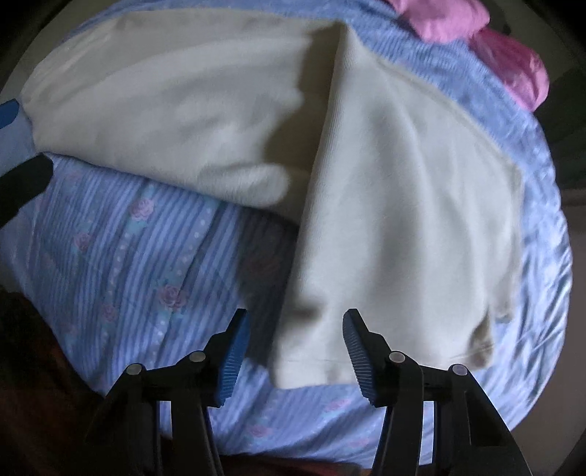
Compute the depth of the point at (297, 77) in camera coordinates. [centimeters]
about 14.2cm
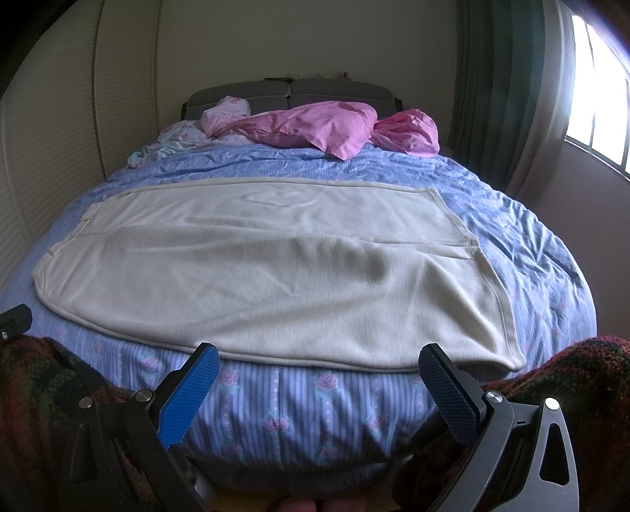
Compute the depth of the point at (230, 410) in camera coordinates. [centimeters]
about 20.1cm
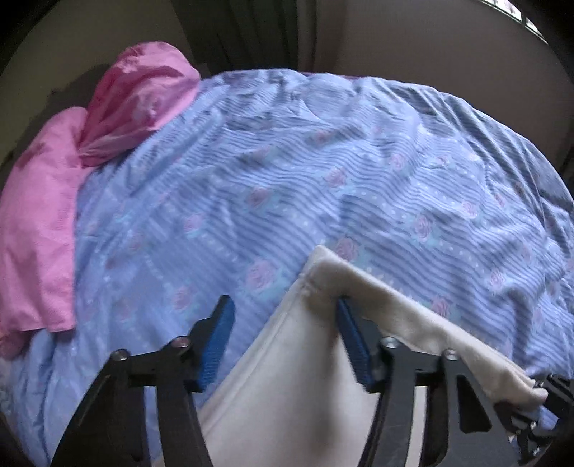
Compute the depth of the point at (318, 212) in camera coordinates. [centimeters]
about 16.6cm
